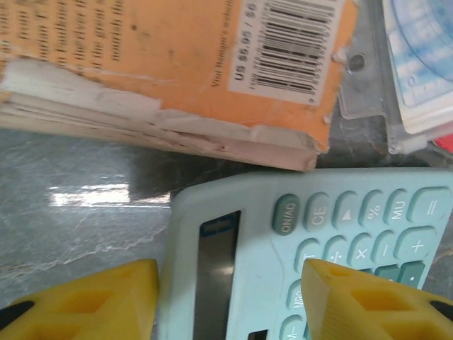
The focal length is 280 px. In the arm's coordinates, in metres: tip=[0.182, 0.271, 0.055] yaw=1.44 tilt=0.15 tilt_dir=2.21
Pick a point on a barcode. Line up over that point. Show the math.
Barcode: pixel (301, 32)
Spot straight below the gripper: (227, 254)
Offset right in the picture: about 0.023 m
Offset up in the picture: about 0.076 m
Picture right, in the arm's axes = (cos(yaw), sin(yaw)) = (cos(1.44), sin(1.44)) = (0.130, 0.991)
Picture up, in the arm's axes = (-sin(yaw), cos(yaw)) = (-0.991, 0.130)
Move = offset right * picture right + offset up * picture up = 0.023 * (0.130, 0.991) + 0.076 * (-0.991, 0.130) = (-0.072, 0.033) m
Goal = tip + move = (0.182, 0.271) + (-0.072, 0.033) = (0.110, 0.304) m
Length of the move = sqrt((-0.072)^2 + 0.033^2) = 0.079 m
Lined up to begin with (within 0.02 m)? 0.079 >= 0.02, so no
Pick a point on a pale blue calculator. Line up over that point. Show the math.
Pale blue calculator: pixel (248, 213)
Spot straight below the gripper: (227, 254)
Offset right in the picture: about 0.007 m
Offset up in the picture: about 0.015 m
Picture right, in the arm's axes = (cos(yaw), sin(yaw)) = (cos(1.44), sin(1.44)) = (0.130, 0.991)
Picture up, in the arm's axes = (-sin(yaw), cos(yaw)) = (-0.991, 0.130)
Move = offset right * picture right + offset up * picture up = 0.007 * (0.130, 0.991) + 0.015 * (-0.991, 0.130) = (-0.014, 0.009) m
Goal = tip + move = (0.182, 0.271) + (-0.014, 0.009) = (0.168, 0.280) m
Length of the move = sqrt((-0.014)^2 + 0.009^2) = 0.017 m
Lined up to begin with (within 0.02 m)? 0.017 < 0.02, so yes
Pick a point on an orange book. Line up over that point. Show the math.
Orange book: pixel (178, 42)
Spot straight below the gripper: (227, 254)
Offset right in the picture: about -0.014 m
Offset up in the picture: about 0.072 m
Picture right, in the arm's axes = (cos(yaw), sin(yaw)) = (cos(1.44), sin(1.44)) = (0.130, 0.991)
Picture up, in the arm's axes = (-sin(yaw), cos(yaw)) = (-0.991, 0.130)
Move = offset right * picture right + offset up * picture up = -0.014 * (0.130, 0.991) + 0.072 * (-0.991, 0.130) = (-0.073, -0.005) m
Goal = tip + move = (0.182, 0.271) + (-0.073, -0.005) = (0.109, 0.266) m
Length of the move = sqrt((-0.073)^2 + (-0.005)^2) = 0.073 m
Lined up to begin with (within 0.02 m)? 0.073 >= 0.02, so no
